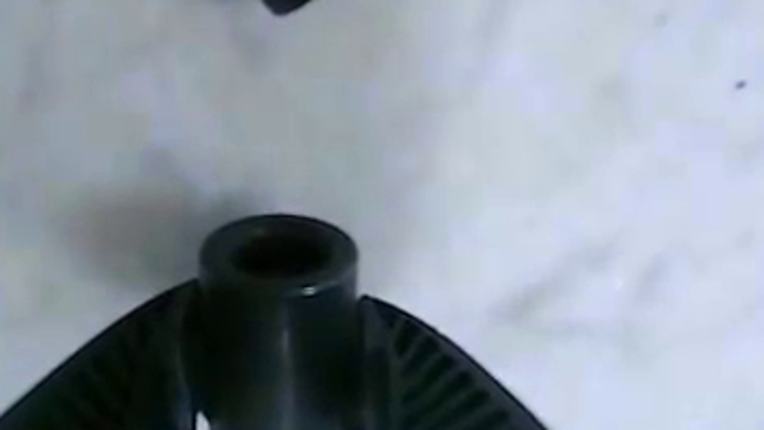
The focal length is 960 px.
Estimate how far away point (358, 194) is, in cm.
12.4
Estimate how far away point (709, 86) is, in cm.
12.4
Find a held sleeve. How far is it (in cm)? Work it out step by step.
Location: (279, 373)
Edges: (201, 378), (360, 364)
Size in the image = sqrt((360 - 201)^2 + (378 - 364)^2) = 160 px
True size ≈ 1.9 cm
Distance = focal length * true size / size in the image = 960 * 1.9 / 160 = 11.4 cm
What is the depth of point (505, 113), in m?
0.122
